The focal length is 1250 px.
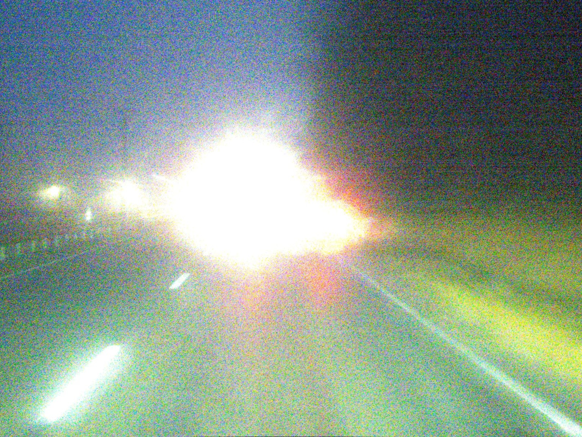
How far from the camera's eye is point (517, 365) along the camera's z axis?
11.8m

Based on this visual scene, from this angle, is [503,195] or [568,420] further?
[503,195]

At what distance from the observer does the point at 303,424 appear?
831 centimetres

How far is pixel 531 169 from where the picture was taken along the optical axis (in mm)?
32643

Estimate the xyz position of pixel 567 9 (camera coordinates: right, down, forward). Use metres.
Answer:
(6.50, -4.87, 29.31)

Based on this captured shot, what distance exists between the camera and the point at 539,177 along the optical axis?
3207 centimetres

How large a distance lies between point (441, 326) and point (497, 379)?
4237 millimetres

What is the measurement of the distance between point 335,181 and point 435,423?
21066 mm

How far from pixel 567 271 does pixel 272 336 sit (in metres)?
6.95

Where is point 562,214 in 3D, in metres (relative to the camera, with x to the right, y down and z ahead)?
(5.75, -0.09, 26.42)

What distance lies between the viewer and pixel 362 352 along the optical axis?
1236 centimetres

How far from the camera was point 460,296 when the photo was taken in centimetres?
1622

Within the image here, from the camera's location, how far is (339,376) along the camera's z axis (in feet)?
34.7

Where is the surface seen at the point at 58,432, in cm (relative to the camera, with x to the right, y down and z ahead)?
(-156, 142, 837)

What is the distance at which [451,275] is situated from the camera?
20.2 m

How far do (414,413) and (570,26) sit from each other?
22584 millimetres

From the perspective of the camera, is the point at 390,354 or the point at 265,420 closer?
the point at 265,420

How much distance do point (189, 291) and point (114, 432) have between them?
12.3m

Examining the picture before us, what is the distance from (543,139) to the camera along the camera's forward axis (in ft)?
98.8

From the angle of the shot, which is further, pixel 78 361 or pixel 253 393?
pixel 78 361

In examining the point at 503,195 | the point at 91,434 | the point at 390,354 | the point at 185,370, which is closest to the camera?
the point at 91,434

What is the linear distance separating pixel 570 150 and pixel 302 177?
6.41m

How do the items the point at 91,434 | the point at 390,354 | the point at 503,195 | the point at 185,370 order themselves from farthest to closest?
1. the point at 503,195
2. the point at 390,354
3. the point at 185,370
4. the point at 91,434
